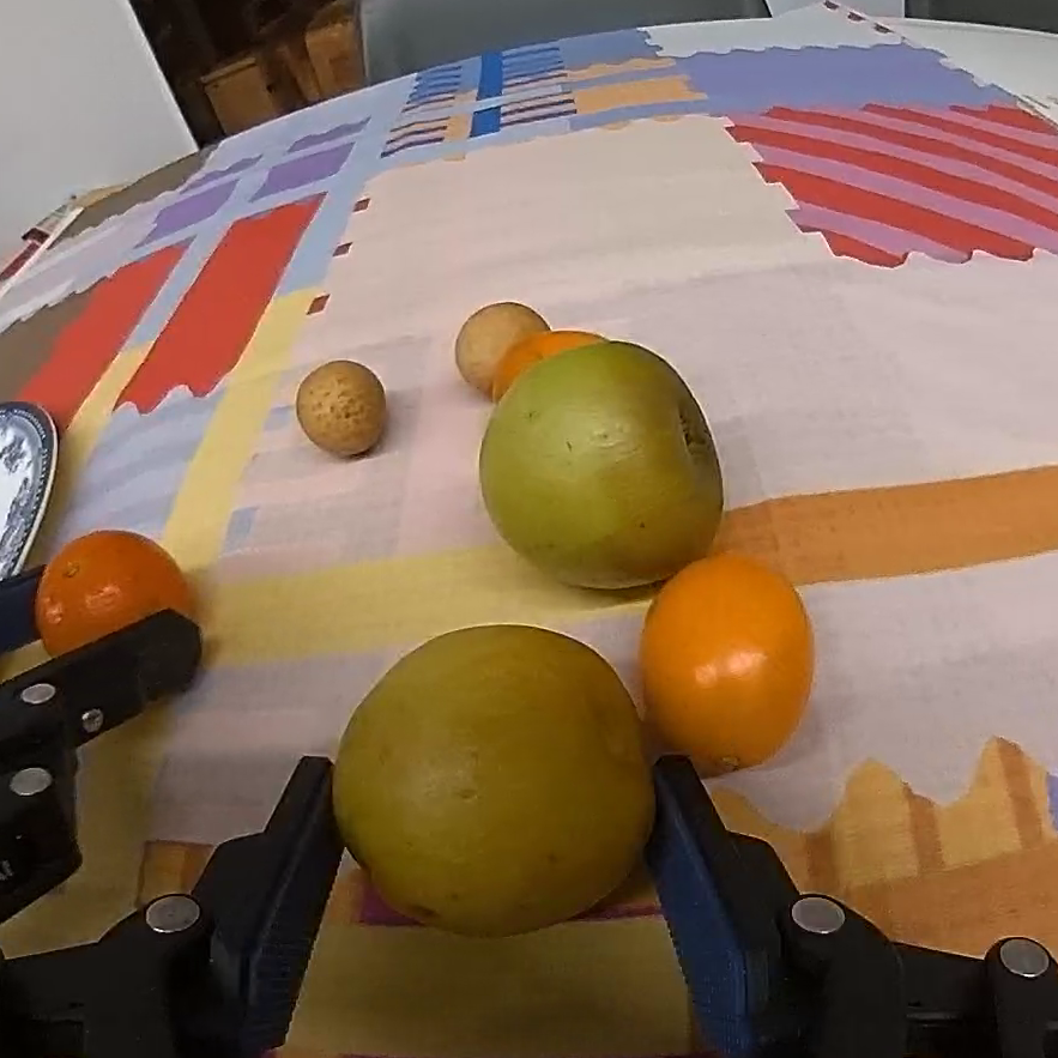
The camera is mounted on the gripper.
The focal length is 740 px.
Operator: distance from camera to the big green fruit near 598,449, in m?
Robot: 0.125 metres
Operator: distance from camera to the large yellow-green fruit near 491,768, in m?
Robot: 0.091 metres
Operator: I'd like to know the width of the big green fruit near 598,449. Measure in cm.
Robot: 4.5 centimetres
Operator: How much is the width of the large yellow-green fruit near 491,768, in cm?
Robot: 4.4 centimetres
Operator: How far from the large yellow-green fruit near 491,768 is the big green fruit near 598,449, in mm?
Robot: 60 millimetres
